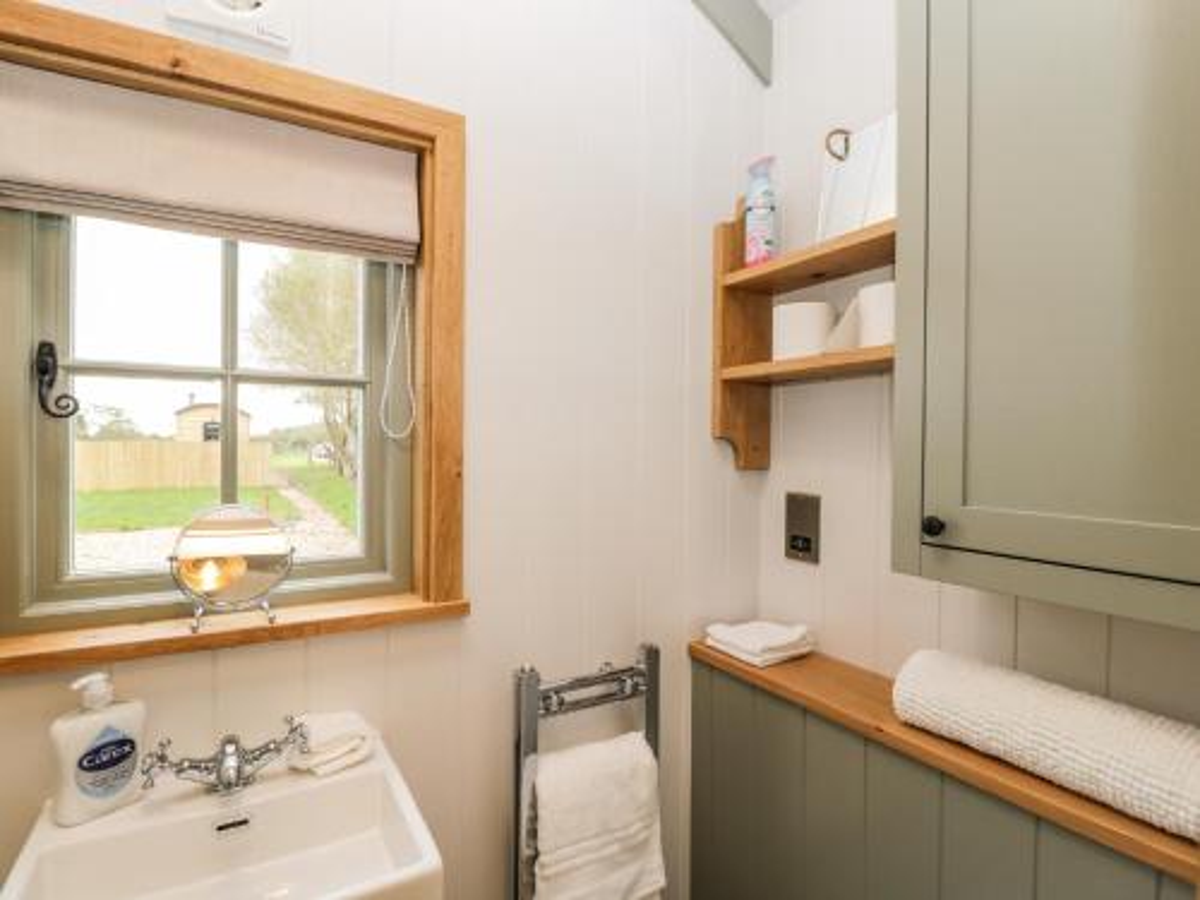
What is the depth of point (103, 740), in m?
0.892
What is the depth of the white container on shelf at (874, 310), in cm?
116.8
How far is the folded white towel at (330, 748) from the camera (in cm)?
105.8
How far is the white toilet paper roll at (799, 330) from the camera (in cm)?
133.7
